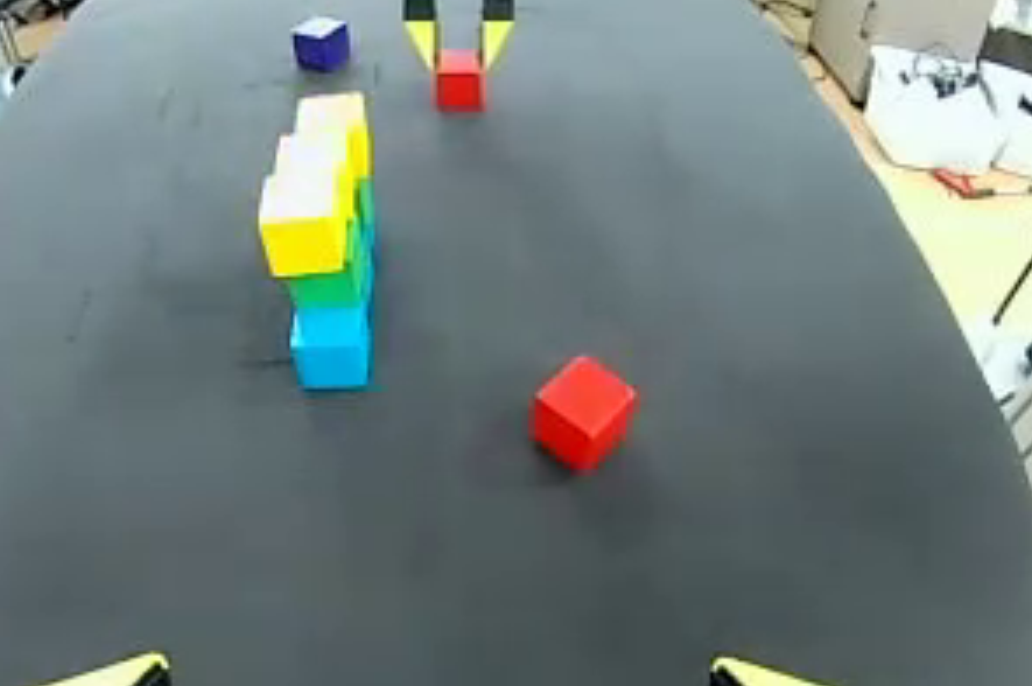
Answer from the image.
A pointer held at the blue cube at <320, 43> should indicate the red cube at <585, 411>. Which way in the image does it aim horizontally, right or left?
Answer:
right
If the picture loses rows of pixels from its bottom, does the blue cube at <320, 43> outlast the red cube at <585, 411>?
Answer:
yes
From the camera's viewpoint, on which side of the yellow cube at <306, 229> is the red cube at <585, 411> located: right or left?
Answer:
right
